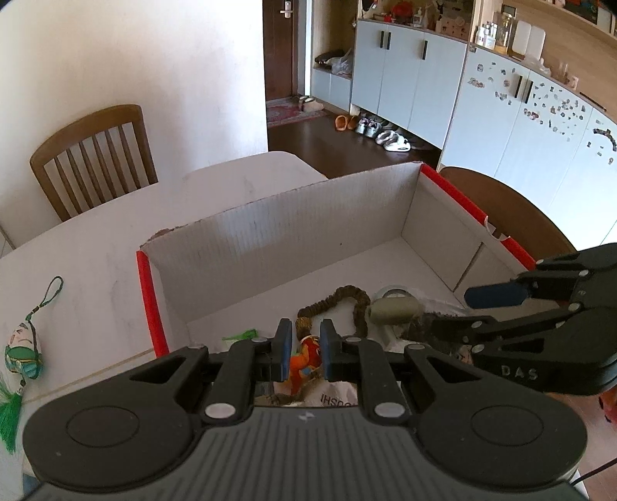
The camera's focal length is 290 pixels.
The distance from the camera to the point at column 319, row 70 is 240.5 centimeters.
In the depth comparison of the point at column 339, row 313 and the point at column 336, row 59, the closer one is the point at column 339, row 313.
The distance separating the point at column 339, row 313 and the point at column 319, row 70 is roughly 283.5 centimeters.
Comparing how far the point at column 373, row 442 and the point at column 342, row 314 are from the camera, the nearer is the point at column 373, row 442.
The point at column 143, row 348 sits 25.1 centimeters from the camera.
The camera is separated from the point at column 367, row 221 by 30.6 centimeters.
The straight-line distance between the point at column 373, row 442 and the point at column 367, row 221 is 27.2 centimeters.
